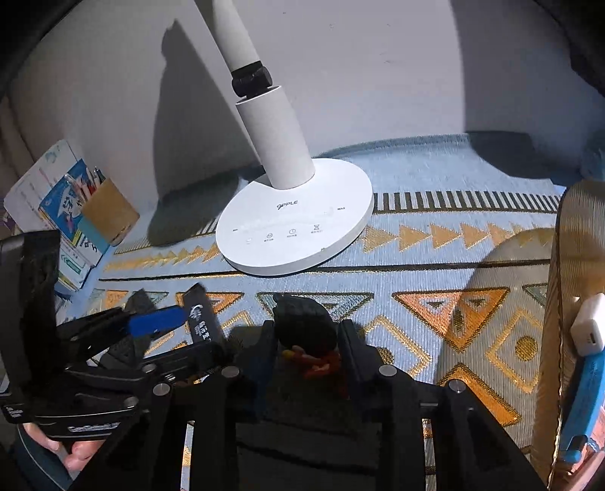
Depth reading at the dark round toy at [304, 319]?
roughly 4.6 inches

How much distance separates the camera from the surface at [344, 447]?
roughly 3.7 inches

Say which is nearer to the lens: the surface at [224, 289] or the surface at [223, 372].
the surface at [223, 372]

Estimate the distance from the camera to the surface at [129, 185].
roughly 13.7 inches

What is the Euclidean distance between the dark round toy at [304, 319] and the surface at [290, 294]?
roughly 2.1 inches

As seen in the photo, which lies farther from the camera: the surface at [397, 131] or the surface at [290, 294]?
the surface at [397, 131]

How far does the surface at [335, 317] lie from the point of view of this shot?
roughly 5.7 inches

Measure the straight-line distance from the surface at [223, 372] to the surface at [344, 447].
roughly 3.1 inches

